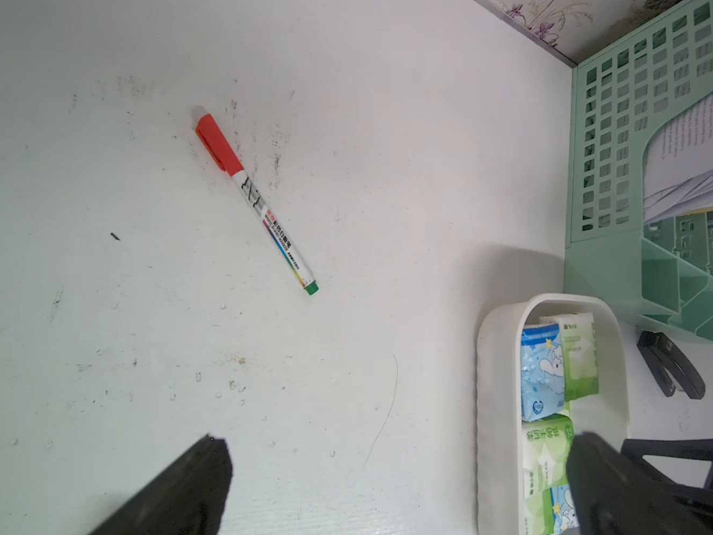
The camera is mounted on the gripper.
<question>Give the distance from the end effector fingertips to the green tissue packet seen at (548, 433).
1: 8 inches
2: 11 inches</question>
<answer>2</answer>
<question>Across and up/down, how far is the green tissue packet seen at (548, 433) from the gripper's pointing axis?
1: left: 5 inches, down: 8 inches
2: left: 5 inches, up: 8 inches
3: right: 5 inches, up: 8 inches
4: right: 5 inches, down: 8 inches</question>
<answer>4</answer>
